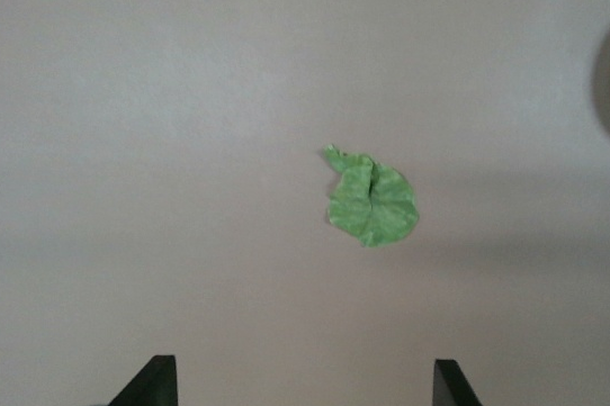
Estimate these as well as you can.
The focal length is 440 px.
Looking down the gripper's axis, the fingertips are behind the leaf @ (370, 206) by 39.6 cm.
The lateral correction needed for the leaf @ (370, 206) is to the right.
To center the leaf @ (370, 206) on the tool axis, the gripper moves 5.7 cm right and 4.0 cm up.
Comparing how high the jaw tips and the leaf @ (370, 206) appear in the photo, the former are lower.
